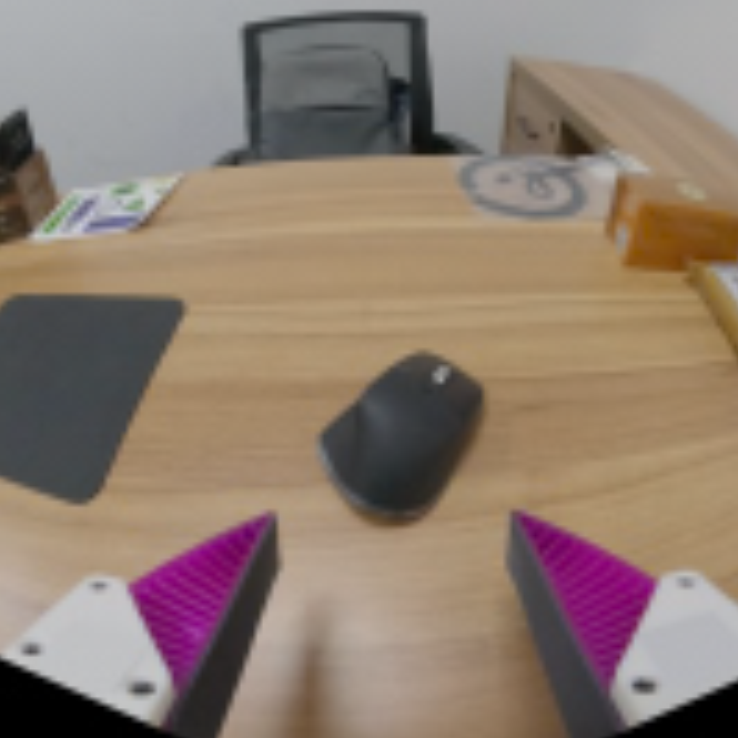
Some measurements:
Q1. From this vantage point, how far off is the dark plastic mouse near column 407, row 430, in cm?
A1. 26.4 cm.

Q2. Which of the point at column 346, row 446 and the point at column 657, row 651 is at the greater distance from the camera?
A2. The point at column 346, row 446.

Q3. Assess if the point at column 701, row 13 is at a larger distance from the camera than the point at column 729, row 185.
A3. Yes.

